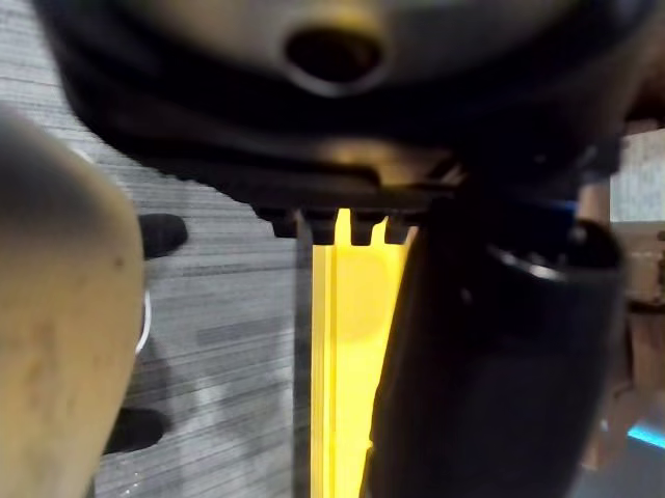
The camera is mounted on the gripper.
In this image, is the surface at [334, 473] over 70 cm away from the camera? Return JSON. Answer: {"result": false}
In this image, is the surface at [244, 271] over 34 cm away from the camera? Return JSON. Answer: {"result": true}
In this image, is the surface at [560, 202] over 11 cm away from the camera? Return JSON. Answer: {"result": false}
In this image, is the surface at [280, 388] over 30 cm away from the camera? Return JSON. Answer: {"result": true}
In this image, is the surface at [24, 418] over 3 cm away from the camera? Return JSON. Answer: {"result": true}
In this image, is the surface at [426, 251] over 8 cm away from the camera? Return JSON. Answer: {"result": false}
